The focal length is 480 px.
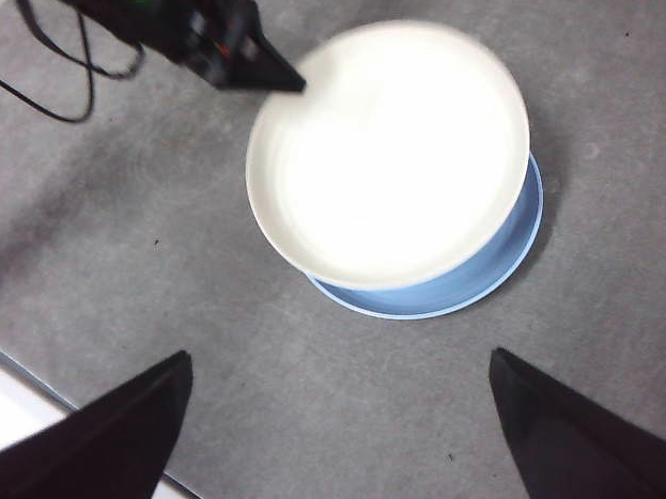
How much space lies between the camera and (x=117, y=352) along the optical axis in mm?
416

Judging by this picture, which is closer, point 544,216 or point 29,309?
point 544,216

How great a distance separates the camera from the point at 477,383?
33.3cm

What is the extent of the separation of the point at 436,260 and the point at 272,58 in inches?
7.23

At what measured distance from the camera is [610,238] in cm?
35.0

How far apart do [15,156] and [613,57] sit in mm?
623

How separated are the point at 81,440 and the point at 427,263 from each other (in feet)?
0.913

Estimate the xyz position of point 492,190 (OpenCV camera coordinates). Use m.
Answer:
(0.110, -0.041, 0.331)

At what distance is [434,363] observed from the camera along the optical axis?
13.61 inches

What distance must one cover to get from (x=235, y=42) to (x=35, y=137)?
36.5 cm

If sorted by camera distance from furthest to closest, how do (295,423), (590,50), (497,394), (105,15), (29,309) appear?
1. (29,309)
2. (590,50)
3. (295,423)
4. (105,15)
5. (497,394)

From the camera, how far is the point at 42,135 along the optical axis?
1.839ft

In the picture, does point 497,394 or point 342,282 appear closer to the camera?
point 497,394

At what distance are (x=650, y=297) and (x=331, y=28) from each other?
1.291ft

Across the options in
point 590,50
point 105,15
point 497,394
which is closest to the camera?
point 497,394

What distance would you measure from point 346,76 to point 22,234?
0.372 metres

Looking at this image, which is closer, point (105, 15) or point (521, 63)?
point (105, 15)

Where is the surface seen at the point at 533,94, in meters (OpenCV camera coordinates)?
(0.175, -0.135, 0.418)

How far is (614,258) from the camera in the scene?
13.55 inches

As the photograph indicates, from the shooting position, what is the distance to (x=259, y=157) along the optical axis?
0.368m

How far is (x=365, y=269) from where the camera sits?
0.348m

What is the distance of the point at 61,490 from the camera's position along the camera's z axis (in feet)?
0.245

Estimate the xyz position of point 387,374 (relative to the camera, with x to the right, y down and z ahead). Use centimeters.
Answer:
(4.0, 9.1, 35.1)
